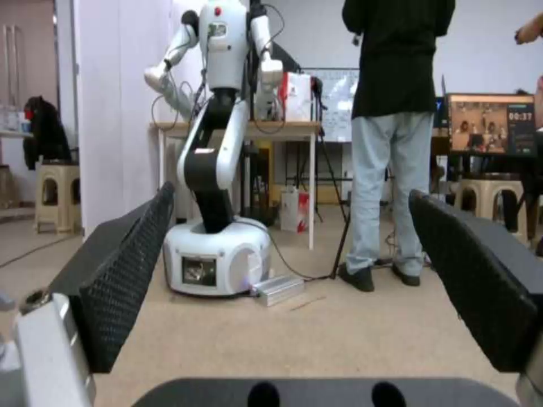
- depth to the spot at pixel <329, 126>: 3912 millimetres
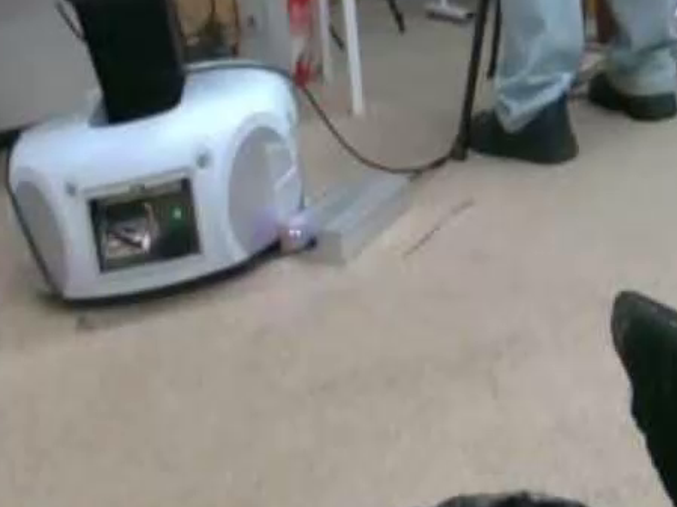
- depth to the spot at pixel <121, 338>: 1064 millimetres
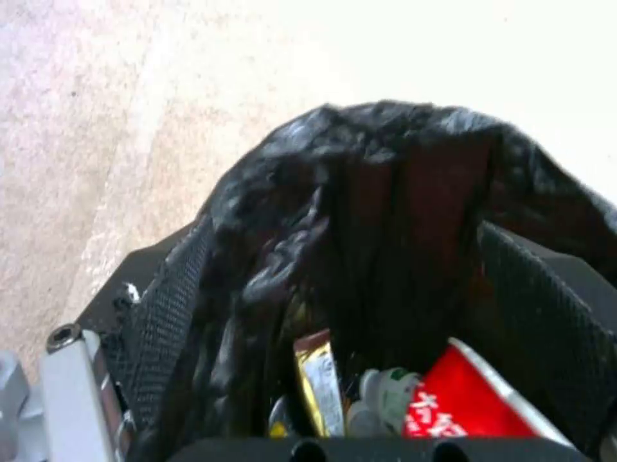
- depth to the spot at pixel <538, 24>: 723 millimetres
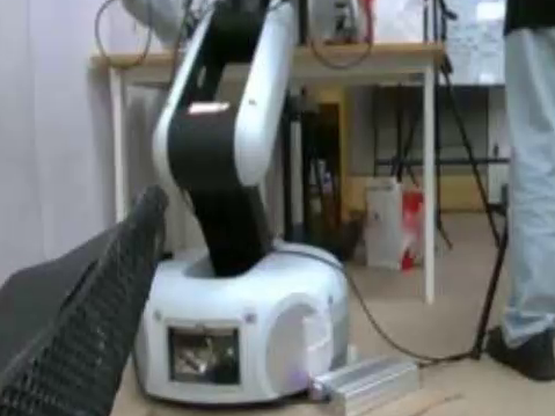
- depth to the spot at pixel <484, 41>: 3751 millimetres
